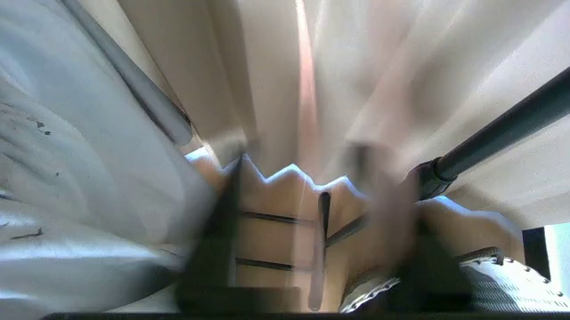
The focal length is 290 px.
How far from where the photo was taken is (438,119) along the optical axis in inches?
22.99

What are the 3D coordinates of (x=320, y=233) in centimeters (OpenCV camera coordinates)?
(12.4, 25.4, 102.8)

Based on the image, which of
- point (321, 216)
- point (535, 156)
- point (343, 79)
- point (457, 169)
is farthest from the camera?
point (321, 216)

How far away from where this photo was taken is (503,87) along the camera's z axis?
47.8 cm

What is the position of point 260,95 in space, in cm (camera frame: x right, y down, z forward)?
(-5.0, -13.6, 59.1)

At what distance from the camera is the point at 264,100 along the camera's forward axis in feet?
1.960

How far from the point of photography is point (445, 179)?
10.24 inches

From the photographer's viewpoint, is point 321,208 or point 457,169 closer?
point 457,169

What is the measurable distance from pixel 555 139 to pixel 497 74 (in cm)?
38.3

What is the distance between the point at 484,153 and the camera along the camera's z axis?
8.17 inches

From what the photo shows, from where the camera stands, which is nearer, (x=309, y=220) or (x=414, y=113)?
(x=414, y=113)

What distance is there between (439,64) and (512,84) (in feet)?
0.449

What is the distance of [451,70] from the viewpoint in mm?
454

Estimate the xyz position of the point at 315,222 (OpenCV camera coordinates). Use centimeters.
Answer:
(10.9, 21.8, 103.7)

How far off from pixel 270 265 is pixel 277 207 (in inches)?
7.84

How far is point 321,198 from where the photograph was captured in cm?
106.2

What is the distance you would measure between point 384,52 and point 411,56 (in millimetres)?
42

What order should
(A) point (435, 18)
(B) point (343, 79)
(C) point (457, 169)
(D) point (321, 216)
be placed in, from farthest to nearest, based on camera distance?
(D) point (321, 216) → (B) point (343, 79) → (A) point (435, 18) → (C) point (457, 169)

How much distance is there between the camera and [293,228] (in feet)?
3.366

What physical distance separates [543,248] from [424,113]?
2.715 feet

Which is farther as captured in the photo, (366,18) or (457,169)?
(366,18)

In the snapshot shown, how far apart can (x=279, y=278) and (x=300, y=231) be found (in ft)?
0.570

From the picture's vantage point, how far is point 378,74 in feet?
1.584
